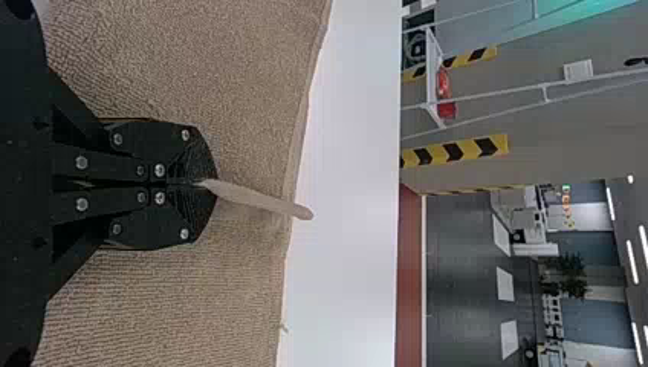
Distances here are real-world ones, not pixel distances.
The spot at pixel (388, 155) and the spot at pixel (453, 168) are 190.3 cm apart.
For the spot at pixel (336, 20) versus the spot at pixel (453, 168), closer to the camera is the spot at pixel (336, 20).
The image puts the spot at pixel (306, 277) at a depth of 28.6 cm.
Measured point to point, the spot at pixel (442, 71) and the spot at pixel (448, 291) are 228.0 cm apart.
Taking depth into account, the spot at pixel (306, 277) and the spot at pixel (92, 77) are 20.7 cm apart.
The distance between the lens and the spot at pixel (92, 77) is 16.1 cm.
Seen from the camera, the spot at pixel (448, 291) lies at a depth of 332.9 cm.
